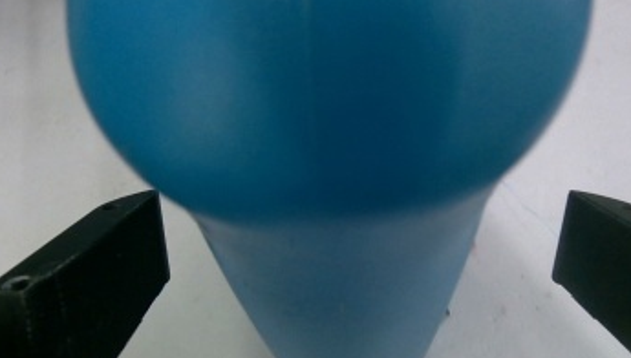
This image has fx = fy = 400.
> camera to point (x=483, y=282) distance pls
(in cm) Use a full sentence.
The camera is separated from point (x=483, y=282) by 17.6 centimetres.
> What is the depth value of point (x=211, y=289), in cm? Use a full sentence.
The estimated depth of point (x=211, y=289) from the camera is 18.6 centimetres.
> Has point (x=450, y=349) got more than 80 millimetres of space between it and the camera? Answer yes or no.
Yes
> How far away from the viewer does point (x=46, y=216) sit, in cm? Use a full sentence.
The distance between the lens and point (x=46, y=216) is 21.8 centimetres.
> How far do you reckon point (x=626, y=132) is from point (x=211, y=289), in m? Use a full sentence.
The distance of point (x=626, y=132) from point (x=211, y=289) is about 0.235 metres.
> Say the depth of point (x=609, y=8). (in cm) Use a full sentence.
Relative to the camera, point (x=609, y=8) sits at a depth of 27.4 centimetres.
